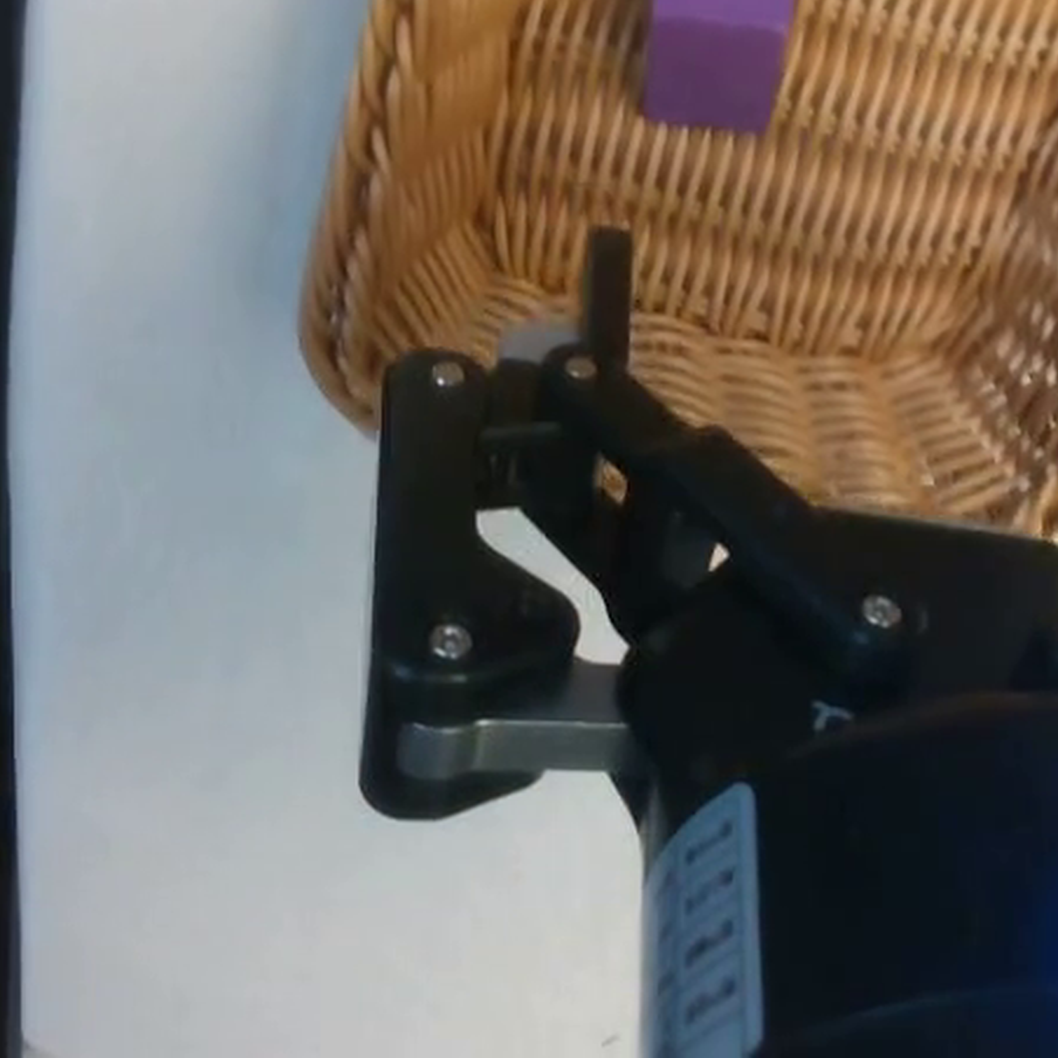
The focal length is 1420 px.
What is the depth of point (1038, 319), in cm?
35.6
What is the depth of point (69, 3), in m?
0.35
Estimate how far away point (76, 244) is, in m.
0.38
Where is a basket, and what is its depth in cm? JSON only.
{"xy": [916, 195], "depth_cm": 35.4}
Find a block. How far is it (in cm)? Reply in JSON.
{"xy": [719, 29], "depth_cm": 30.4}
